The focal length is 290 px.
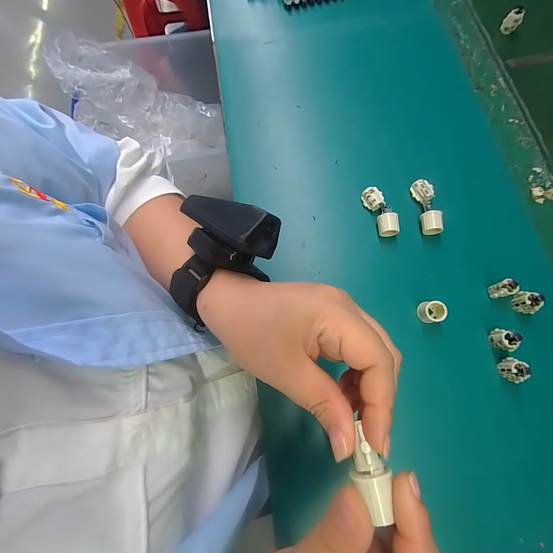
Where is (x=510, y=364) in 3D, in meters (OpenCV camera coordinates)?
(0.199, 0.076, 0.237)

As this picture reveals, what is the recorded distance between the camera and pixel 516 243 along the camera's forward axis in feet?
0.946

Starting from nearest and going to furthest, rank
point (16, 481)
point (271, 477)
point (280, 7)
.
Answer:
point (16, 481) < point (271, 477) < point (280, 7)

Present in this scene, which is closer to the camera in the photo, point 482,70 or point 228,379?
point 228,379

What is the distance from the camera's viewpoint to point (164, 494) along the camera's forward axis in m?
0.157

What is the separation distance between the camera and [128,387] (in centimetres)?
15.1

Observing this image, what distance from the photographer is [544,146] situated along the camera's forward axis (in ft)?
1.049

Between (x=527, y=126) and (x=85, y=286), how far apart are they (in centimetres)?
46.4

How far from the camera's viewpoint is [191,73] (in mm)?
972

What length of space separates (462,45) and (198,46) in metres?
0.808

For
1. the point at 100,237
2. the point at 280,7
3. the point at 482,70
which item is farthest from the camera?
the point at 280,7

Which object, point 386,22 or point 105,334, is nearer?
point 105,334

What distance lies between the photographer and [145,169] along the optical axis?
0.870 feet

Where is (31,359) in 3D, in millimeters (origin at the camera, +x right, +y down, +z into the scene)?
(-104, 35, 123)

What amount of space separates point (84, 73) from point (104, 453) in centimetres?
101.8

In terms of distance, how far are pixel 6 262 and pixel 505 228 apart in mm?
395

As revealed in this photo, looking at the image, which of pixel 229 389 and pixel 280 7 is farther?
pixel 280 7

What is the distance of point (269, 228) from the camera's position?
0.580 ft

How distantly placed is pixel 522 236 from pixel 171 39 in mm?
1119

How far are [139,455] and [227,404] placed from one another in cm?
11.2

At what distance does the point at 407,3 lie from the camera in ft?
1.218

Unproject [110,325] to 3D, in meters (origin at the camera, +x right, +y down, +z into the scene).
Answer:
(-0.086, 0.026, 0.150)

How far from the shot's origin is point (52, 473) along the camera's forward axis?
0.130m
